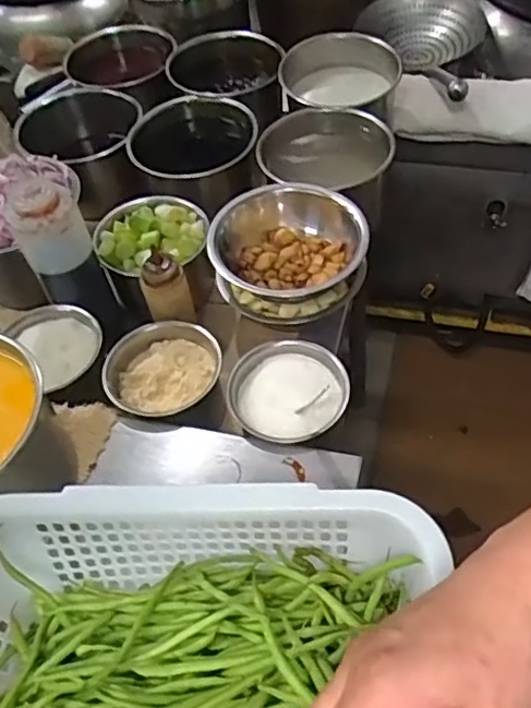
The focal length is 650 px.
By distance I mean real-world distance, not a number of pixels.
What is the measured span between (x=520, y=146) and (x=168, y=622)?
866mm

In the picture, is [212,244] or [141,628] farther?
[212,244]

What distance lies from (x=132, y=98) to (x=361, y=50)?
0.339 metres

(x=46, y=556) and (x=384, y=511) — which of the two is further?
(x=46, y=556)

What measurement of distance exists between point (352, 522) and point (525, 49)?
1.003m

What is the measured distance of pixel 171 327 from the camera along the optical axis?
694mm

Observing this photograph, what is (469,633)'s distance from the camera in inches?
11.78

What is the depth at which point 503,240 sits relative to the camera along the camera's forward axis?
1.167 meters

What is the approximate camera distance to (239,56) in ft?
3.220

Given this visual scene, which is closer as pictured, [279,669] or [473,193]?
[279,669]

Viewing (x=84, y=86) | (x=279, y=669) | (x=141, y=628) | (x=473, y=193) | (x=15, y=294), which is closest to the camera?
(x=279, y=669)

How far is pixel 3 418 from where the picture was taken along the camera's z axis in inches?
20.98

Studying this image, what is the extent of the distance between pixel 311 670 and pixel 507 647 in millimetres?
155

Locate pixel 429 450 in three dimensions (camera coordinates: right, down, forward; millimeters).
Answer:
(355, 206, 1394)

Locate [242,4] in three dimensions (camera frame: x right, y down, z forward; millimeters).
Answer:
(-39, -609, 1110)

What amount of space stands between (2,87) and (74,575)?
99.5cm

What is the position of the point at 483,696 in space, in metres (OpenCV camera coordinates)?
(0.096, 0.150, 0.286)

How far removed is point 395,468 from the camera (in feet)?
4.578

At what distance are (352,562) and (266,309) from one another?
1.117 ft

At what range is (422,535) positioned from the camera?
421 millimetres

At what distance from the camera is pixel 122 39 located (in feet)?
3.339

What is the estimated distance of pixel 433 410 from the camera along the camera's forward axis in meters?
1.669

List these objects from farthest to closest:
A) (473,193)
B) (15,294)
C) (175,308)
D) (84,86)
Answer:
(473,193) → (84,86) → (15,294) → (175,308)
